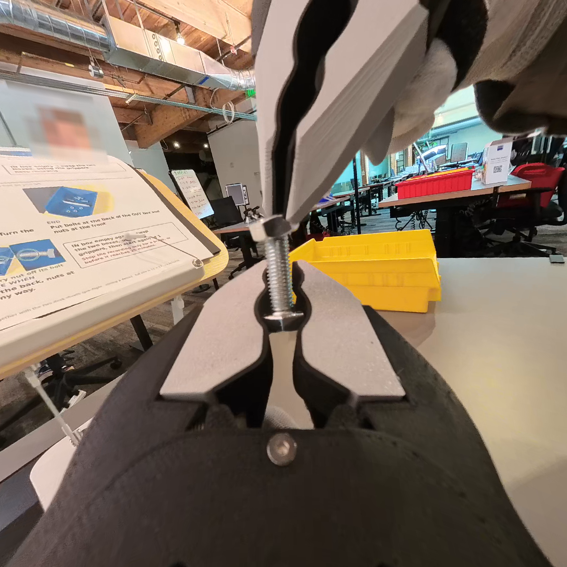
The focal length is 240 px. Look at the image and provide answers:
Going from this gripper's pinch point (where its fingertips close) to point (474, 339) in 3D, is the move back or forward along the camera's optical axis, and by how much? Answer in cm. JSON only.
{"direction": "forward", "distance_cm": 18.7}

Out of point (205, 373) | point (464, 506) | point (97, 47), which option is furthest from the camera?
point (97, 47)

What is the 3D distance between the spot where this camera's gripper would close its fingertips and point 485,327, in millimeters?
367

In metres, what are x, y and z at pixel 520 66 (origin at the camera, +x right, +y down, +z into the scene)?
(0.131, -0.120, 0.131)

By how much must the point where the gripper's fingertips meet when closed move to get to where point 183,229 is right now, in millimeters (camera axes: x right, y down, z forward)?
(-144, -67, 199)

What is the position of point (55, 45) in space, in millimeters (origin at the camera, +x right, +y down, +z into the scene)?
(-2611, -2715, 2719)

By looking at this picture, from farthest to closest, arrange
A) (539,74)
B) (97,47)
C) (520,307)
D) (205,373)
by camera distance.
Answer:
(97,47)
(520,307)
(539,74)
(205,373)

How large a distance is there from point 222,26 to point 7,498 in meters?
4.70

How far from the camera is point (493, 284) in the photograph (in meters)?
0.46

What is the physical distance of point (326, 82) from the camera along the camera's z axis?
7.2 cm

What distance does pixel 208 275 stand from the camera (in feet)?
1.04

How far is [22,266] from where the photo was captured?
0.22 metres

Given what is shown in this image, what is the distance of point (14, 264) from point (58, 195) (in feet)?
0.36

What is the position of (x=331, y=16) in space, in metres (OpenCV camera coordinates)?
(0.018, -0.099, 0.088)

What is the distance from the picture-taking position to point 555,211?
5.678 ft

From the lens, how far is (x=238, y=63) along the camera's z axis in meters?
4.08

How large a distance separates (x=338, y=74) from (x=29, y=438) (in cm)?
50.7

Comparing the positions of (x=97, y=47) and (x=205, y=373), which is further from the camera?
(x=97, y=47)

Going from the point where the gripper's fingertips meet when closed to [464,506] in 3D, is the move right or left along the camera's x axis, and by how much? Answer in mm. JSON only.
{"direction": "right", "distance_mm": 31}

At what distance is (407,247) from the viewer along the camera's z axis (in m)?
0.55

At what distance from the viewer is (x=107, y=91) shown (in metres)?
3.52

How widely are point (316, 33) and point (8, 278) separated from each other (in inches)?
11.67

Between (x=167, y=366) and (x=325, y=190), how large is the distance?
76 millimetres

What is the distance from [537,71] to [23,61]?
16.160 feet

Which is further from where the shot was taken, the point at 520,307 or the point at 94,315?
the point at 520,307

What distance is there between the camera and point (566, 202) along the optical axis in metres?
1.73
